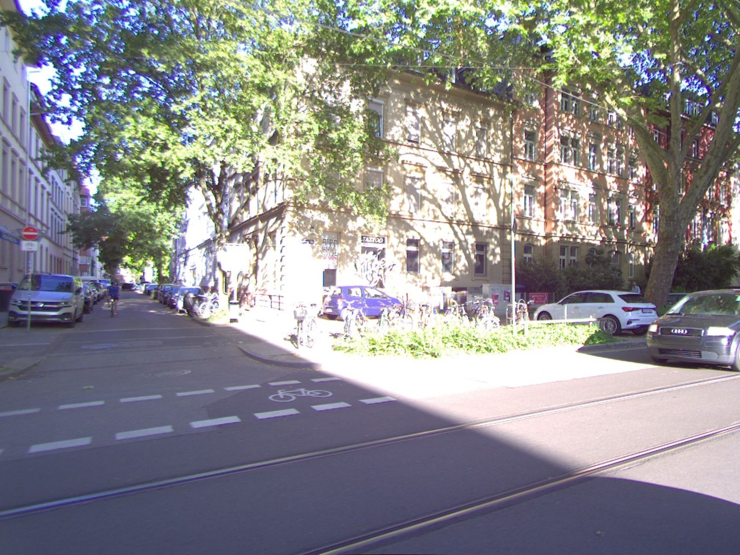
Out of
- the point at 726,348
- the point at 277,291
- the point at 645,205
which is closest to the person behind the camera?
the point at 726,348

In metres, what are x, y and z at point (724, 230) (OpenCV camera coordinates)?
(33.44, -4.32, 41.24)

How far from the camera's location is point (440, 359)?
9609 mm

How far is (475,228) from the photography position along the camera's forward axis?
2696cm

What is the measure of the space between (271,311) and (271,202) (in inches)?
223

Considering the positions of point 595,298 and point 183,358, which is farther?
point 595,298

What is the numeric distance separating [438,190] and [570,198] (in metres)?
10.8

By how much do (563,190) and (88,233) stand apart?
40869 millimetres

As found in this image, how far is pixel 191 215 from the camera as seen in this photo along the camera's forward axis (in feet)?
165

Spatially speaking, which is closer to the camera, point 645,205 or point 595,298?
point 595,298

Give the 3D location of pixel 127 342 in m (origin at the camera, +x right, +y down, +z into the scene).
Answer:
(-6.35, 1.64, 12.29)

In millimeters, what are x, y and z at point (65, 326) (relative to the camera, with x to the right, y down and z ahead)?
(-11152, 1722, 17345)

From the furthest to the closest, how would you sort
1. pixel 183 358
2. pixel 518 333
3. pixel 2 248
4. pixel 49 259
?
1. pixel 49 259
2. pixel 2 248
3. pixel 518 333
4. pixel 183 358

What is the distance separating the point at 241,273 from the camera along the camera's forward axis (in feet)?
94.7

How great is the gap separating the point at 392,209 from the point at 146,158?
13.5m

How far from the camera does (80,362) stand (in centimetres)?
998

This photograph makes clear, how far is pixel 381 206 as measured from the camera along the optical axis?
1930cm

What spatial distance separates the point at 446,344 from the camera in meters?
10.7

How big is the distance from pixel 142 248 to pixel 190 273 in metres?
7.81

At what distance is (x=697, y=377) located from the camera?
7.27 m

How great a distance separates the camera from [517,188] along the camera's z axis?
2856cm

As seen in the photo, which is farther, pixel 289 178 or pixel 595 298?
pixel 289 178

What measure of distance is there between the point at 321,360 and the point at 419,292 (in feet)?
42.3
